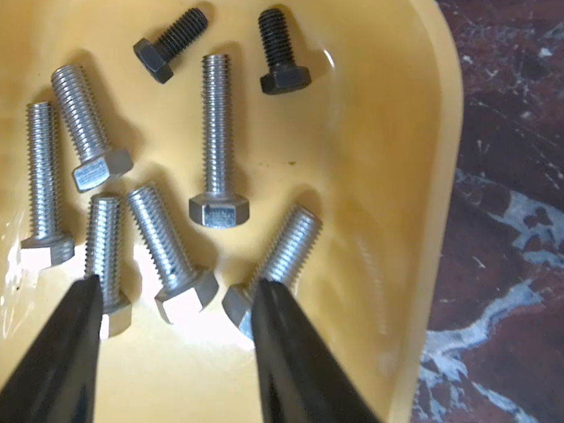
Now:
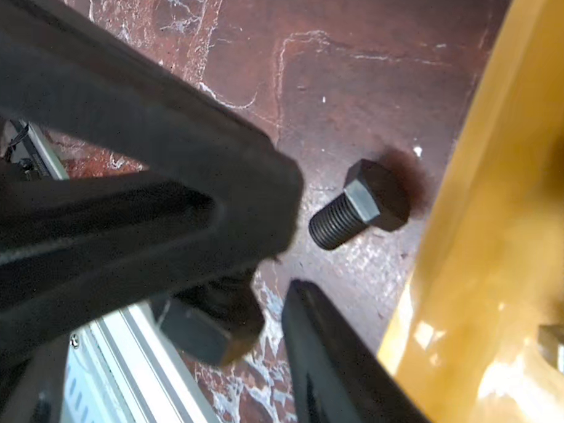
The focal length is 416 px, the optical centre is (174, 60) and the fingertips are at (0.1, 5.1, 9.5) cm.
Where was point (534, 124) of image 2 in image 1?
out of view
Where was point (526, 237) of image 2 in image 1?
[12, 182]
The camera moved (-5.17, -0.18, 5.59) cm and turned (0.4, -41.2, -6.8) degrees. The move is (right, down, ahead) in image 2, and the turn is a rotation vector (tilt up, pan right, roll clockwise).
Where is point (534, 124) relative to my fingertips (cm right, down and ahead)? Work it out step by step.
Same point in image 1: out of view, so can't triangulate
Depth ~ 12.1 cm
Right of the camera = (x - centre x) * depth / focal length = (534 - 174) * 12.1 / 416 = 10.5 cm
Down from the camera = (y - centre y) * depth / focal length = (124 - 60) * 12.1 / 416 = 1.9 cm
From the fingertips = (right, down, depth) - fingertips = (10.5, 1.9, 12.1) - (0.1, 5.1, 9.5) = (10.4, -3.2, 2.6) cm
Between the fingers? no
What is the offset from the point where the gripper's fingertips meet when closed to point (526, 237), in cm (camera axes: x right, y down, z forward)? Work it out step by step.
Same point in image 1: (12, 182)
Lens distortion: small
Without the rotation = (12, 182) rotated by (-0.4, 41.2, 6.8) degrees = (310, 181)
Parallax in x = 310 - 526 = -216 px
Pixels from centre = 310 - 174 = 136 px
Depth = (focal length * move right - pixels from centre * move ahead) / parallax = (416 * (-5.17) - 136 * 5.59) / (-216) = (-2150.72 - 760.24) / (-216) = -2910.96 / (-216) = 13.5 cm
Right of the camera ~ 11.5 cm
Down from the camera ~ 5.4 cm
From the fingertips = (right, down, depth) - fingertips = (11.5, 5.4, 13.5) - (0.1, 5.1, 9.5) = (11.4, 0.3, 4.0) cm
Between the fingers? no
